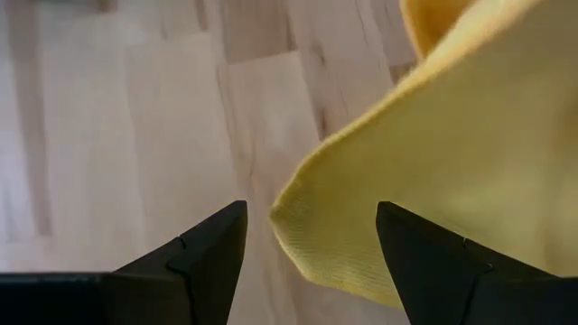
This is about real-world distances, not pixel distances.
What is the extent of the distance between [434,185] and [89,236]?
0.165 m

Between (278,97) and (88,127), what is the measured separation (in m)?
0.096

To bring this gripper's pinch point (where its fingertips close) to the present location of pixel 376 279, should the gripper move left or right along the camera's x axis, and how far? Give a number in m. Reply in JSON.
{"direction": "right", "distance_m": 0.027}

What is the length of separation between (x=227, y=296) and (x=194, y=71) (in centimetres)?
11.4

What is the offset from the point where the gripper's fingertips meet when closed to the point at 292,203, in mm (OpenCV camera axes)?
(-10, -2, 24)

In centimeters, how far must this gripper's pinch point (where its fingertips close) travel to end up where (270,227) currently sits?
3.6

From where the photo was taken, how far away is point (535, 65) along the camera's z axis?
139mm

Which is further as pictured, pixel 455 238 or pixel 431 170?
pixel 431 170

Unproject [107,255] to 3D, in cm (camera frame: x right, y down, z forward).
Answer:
(-8.6, 4.2, 13.5)

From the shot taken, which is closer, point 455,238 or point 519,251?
point 455,238

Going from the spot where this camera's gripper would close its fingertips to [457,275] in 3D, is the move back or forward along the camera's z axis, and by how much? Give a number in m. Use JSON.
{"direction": "back", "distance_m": 0.046}

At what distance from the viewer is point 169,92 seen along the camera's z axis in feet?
0.488

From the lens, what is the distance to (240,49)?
15.3 cm

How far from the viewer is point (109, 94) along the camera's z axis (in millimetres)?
149

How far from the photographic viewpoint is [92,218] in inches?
5.42

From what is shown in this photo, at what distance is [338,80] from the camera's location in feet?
0.494

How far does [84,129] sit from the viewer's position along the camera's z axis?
5.72 inches

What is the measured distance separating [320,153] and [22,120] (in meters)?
0.150

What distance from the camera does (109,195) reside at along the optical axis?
0.458 feet

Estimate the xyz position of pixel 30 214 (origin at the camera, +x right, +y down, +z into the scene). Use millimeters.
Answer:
(-124, 23, 138)

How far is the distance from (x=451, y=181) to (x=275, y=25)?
11.9 cm

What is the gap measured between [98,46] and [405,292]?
7.15 inches

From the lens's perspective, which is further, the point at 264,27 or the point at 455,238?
the point at 264,27

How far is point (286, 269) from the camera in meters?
0.135

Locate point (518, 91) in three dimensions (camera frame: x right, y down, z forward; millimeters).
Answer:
(110, -36, 139)

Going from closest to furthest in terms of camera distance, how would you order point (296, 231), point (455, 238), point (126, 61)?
point (455, 238) → point (296, 231) → point (126, 61)

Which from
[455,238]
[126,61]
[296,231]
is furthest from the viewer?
[126,61]
